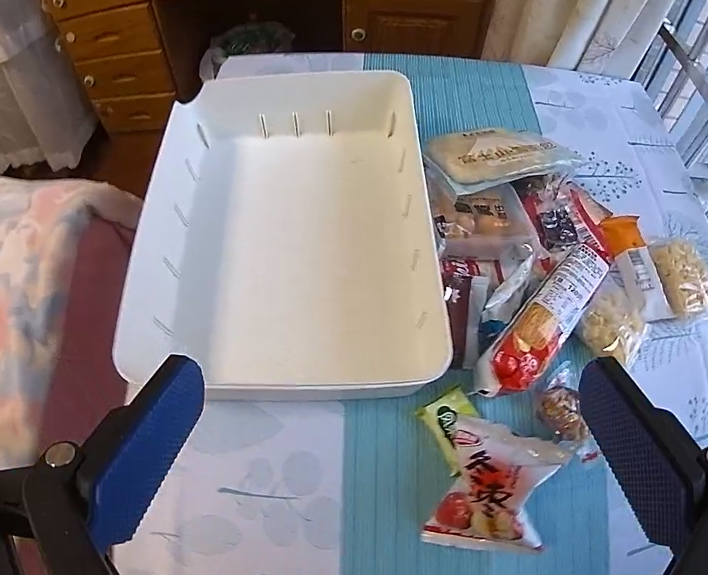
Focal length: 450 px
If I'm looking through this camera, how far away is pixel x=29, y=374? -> 485mm.
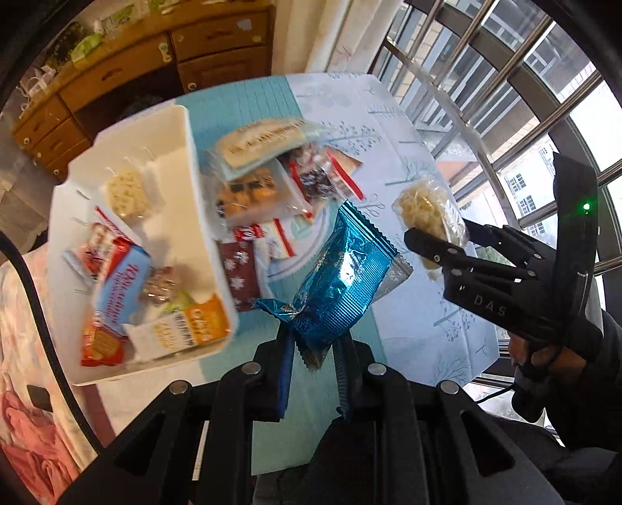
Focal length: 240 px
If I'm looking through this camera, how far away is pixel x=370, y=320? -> 295mm.
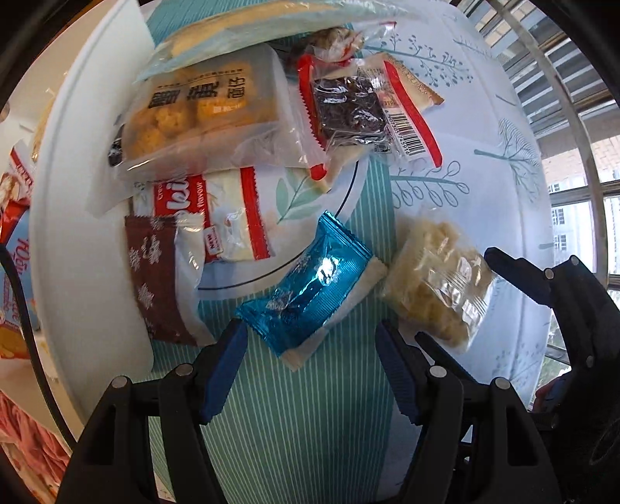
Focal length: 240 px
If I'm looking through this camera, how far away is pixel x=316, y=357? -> 134mm.
